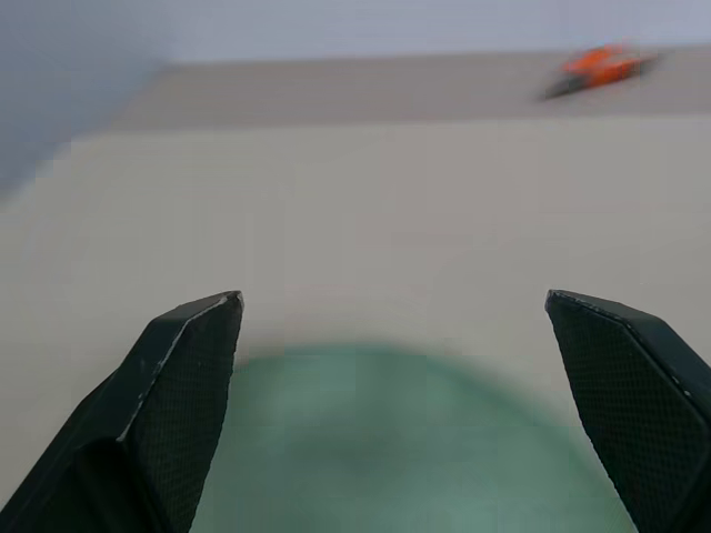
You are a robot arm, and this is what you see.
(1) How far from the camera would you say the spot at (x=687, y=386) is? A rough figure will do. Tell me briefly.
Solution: Approximately 6 centimetres.
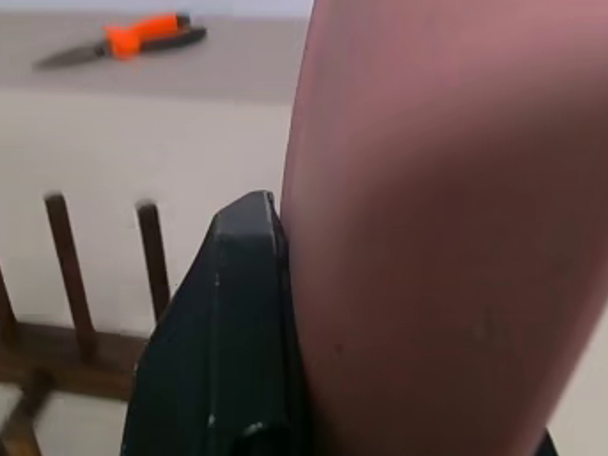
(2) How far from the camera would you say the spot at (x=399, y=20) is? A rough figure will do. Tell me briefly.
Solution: Approximately 6 centimetres.
